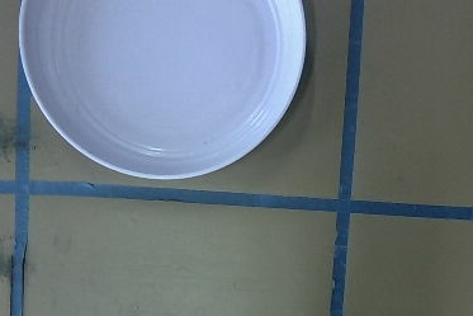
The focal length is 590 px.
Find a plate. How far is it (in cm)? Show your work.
Location: (162, 36)
Endpoints: (20, 53), (303, 53)
Size in pixels = 303 - 20 = 283 px
Actual size ≈ 19.5 cm
Distance = focal length × actual size / size in pixels = 590 × 19.5 / 283 = 40.7 cm
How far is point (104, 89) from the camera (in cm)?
42.7
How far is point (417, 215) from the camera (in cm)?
44.4
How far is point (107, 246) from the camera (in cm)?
43.9
